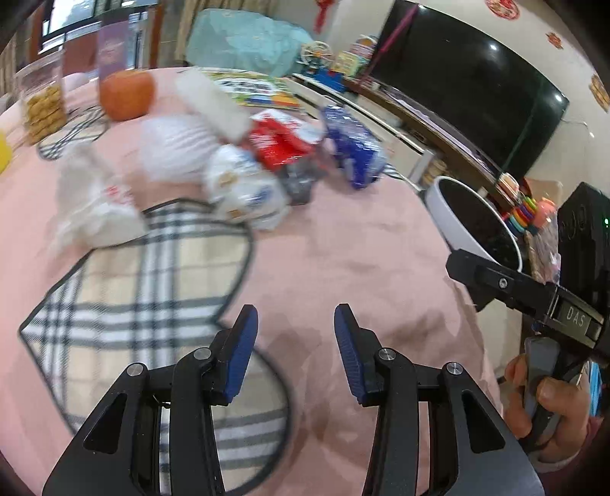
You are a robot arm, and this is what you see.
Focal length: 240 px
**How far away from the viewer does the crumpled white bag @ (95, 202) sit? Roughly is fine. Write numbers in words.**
Four inches

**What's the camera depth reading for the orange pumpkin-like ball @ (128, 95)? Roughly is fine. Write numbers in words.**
Eight inches

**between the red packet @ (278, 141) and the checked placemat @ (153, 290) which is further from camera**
The red packet

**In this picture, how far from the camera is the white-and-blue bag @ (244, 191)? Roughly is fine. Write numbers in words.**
Six inches

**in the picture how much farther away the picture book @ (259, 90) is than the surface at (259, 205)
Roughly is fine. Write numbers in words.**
Seven inches

